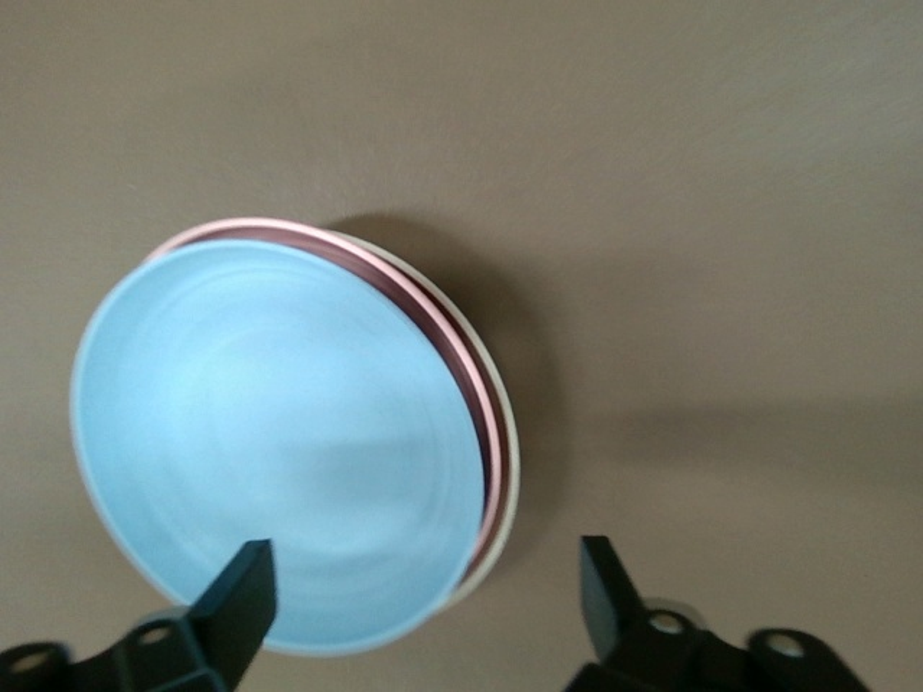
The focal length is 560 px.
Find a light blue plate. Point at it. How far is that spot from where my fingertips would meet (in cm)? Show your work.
Where the fingertips would meet: at (428, 551), depth ≈ 16.4 cm
Light blue plate: at (257, 397), depth ≈ 25.9 cm
Ahead = object depth - fingertip depth = 25.9 - 16.4 = 9.5 cm
Right of the fingertips ≈ -8.6 cm
Down from the fingertips ≈ -3.7 cm
Straight-line distance = sqrt(ahead^2 + right^2 + down^2) = sqrt(9.5^2 + (-8.6)^2 + (-3.7)^2) = 13.3 cm
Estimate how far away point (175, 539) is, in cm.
25.9
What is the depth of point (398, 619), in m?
0.226
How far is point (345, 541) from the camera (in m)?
0.255
